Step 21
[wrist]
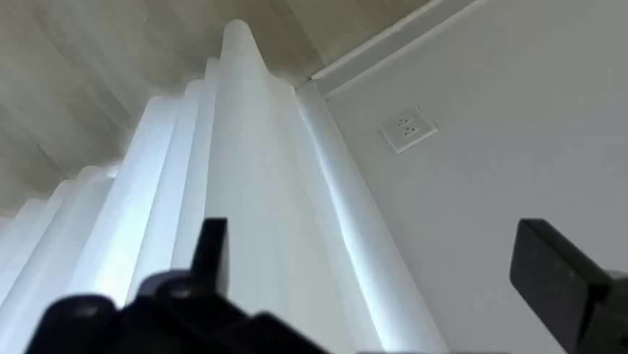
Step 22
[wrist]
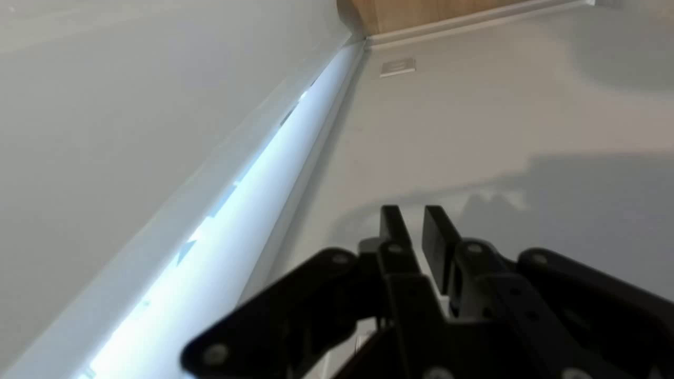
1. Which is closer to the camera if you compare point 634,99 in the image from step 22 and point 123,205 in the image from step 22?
Point 123,205 in the image from step 22
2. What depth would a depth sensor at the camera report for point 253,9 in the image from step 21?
About 115.3 centimeters
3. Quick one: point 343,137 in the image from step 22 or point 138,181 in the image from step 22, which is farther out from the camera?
Point 343,137 in the image from step 22
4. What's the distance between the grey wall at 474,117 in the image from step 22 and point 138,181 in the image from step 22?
About 38.1 centimeters
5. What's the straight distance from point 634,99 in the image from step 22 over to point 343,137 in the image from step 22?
About 33.4 centimeters
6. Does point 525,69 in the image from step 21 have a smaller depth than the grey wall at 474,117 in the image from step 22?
No
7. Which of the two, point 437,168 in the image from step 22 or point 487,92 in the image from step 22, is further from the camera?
Point 487,92 in the image from step 22
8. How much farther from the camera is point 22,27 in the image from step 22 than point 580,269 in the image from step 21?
7.9 centimeters
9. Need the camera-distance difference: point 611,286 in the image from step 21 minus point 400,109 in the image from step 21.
About -79.2 centimeters
